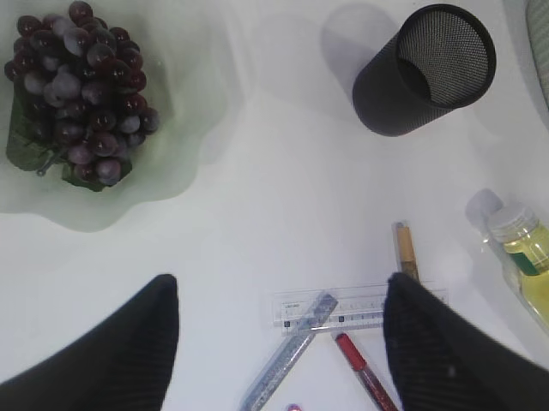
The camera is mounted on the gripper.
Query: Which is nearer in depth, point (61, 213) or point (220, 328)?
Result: Point (61, 213) is in front.
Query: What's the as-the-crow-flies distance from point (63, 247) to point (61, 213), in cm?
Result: Just about 5.7 centimetres.
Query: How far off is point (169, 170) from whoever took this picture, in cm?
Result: Depth: 35.3 centimetres.
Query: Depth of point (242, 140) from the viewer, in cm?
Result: Maybe 39.5 centimetres.
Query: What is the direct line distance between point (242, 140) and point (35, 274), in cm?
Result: Estimated: 21.0 centimetres.
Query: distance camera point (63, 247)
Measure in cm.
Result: Maybe 36.1 centimetres.
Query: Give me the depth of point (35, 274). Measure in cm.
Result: Maybe 35.5 centimetres.
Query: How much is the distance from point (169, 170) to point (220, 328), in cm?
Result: It comes to 14.6 centimetres.
